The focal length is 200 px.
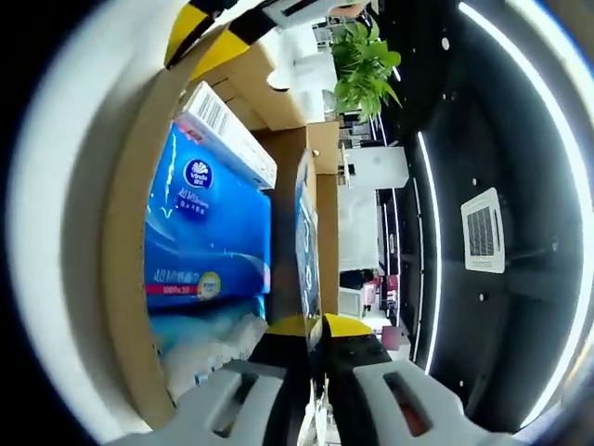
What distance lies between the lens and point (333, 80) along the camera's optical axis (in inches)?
19.13

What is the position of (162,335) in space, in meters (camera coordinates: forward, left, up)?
(0.067, 0.073, -0.055)

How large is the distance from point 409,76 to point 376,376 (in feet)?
16.018

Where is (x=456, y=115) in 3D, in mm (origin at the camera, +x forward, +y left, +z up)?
(2006, -2278, 1711)

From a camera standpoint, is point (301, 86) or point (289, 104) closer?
point (289, 104)

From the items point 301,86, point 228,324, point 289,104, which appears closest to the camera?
point 228,324

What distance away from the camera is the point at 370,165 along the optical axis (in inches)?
178.00

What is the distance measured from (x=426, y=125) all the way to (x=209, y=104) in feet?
13.841

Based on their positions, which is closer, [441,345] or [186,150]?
[186,150]

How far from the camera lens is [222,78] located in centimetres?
12.2

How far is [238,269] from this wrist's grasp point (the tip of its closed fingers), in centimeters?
6.6

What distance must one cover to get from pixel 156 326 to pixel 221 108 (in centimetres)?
13.6

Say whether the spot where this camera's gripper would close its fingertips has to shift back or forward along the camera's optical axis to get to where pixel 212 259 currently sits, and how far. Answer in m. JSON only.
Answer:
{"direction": "back", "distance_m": 0.021}

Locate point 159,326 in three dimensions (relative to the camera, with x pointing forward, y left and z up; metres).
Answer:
(0.067, 0.075, -0.050)

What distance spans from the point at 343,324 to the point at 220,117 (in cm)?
14.7

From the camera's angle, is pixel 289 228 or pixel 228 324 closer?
pixel 228 324

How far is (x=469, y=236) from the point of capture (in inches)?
78.98

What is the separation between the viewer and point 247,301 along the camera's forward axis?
0.146m

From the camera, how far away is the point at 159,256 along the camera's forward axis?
7.1 cm

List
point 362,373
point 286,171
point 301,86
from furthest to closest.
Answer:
1. point 301,86
2. point 286,171
3. point 362,373

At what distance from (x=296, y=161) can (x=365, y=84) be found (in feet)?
1.584

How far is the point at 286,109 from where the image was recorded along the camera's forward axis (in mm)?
178

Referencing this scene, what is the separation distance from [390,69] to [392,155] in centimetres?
454.1

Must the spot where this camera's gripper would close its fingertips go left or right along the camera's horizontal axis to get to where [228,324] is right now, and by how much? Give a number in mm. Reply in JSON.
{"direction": "left", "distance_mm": 65}

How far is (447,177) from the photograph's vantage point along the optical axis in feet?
8.587

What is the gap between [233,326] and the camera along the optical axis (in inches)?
4.52

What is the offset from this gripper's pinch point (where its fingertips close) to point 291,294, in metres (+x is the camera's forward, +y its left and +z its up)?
(0.058, 0.027, -0.011)
